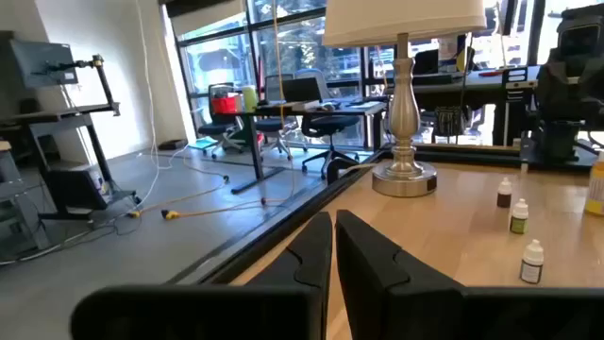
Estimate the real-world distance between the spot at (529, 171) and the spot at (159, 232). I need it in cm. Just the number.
259.9
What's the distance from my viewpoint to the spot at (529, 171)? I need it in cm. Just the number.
62.8
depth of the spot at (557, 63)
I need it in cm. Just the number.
45.6
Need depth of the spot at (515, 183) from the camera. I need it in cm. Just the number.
58.1
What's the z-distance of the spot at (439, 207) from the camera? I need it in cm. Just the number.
52.3
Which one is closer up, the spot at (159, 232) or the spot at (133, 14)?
spot at (159, 232)
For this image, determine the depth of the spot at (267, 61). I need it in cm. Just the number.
419.5
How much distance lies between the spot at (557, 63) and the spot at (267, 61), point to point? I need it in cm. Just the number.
408.0
